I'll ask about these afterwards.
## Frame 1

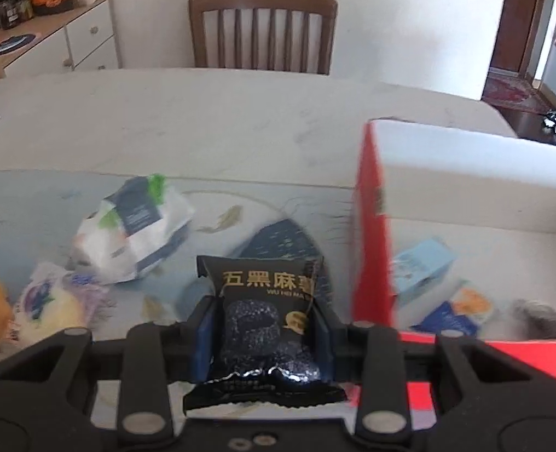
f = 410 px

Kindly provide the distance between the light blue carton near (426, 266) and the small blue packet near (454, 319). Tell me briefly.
About 50 millimeters, straight-line.
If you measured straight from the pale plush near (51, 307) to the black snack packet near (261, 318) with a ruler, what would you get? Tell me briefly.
Looks like 222 millimeters.
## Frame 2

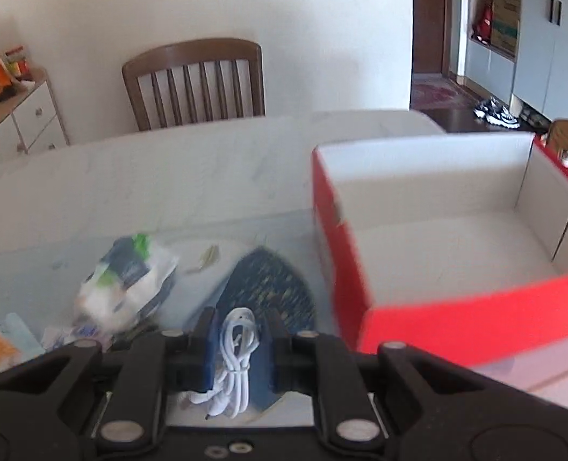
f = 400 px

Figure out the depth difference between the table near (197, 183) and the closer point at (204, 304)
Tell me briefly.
Close to 167 millimeters.
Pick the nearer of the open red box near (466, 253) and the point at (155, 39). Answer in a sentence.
Pretty sure it's the open red box near (466, 253).
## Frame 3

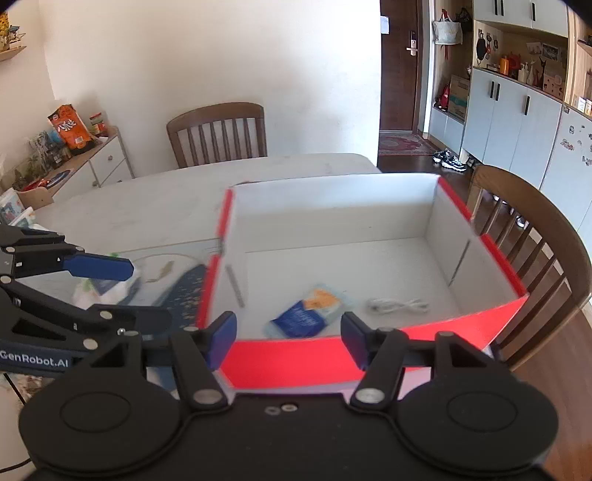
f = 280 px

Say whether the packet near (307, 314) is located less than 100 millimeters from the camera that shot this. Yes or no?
No.
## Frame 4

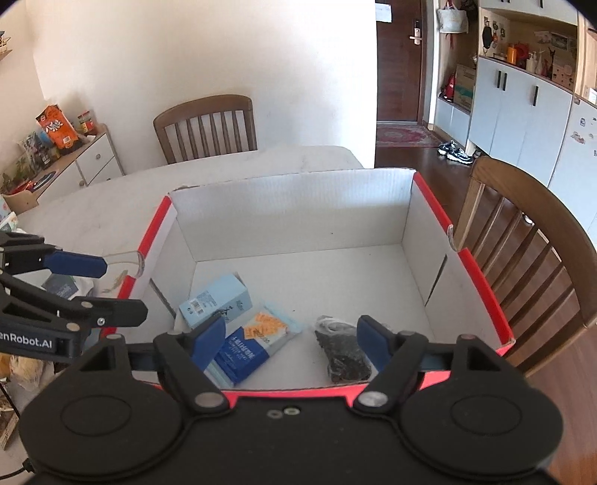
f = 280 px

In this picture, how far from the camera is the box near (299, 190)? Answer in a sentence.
The camera is 289 millimeters from the box near (299, 190).
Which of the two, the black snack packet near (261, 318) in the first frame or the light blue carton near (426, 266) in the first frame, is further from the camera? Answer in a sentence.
That would be the light blue carton.
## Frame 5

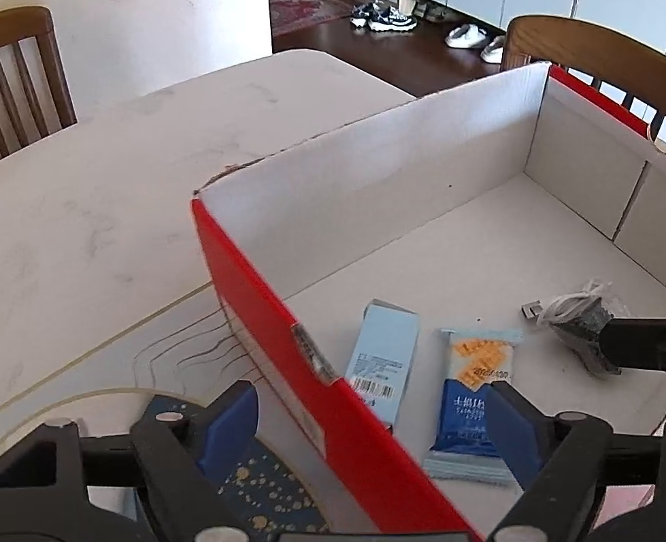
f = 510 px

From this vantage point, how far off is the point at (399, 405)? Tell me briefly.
Estimated at 258 millimeters.
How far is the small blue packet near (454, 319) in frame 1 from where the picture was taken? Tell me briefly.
Roughly 301 millimeters.
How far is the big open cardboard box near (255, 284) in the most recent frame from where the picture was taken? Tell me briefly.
Roughly 207 millimeters.
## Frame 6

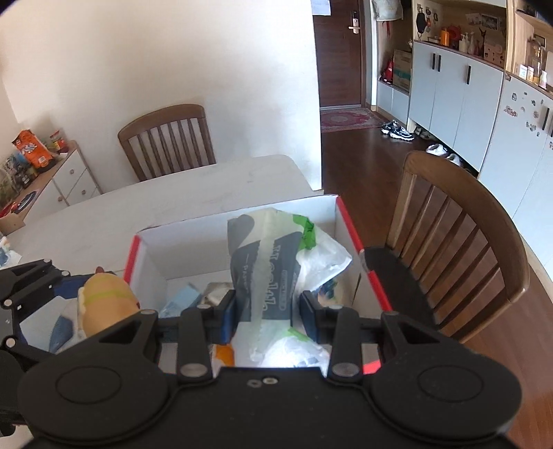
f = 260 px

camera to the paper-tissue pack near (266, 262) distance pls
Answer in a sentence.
The camera is 118 millimeters from the paper-tissue pack near (266, 262).
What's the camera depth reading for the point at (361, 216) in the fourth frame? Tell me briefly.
Estimated at 314 millimeters.
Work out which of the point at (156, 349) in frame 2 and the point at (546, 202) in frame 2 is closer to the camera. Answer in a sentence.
I'd say the point at (156, 349) in frame 2.
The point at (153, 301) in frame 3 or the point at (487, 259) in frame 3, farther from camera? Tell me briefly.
Probably the point at (153, 301) in frame 3.
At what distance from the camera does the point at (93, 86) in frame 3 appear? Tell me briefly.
Looks like 885 millimeters.
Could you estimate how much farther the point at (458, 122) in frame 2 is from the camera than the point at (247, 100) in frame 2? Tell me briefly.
Roughly 1084 millimeters.
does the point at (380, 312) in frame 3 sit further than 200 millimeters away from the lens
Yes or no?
Yes.
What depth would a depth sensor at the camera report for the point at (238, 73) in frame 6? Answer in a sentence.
It's about 1000 millimeters away.
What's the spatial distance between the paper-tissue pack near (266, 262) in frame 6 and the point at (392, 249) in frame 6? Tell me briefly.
approx 756 millimeters
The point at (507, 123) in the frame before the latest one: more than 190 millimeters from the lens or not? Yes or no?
Yes.
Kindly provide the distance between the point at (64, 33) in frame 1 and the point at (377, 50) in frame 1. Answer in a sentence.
It comes to 956 millimeters.
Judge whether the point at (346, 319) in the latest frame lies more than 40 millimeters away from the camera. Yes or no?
Yes.
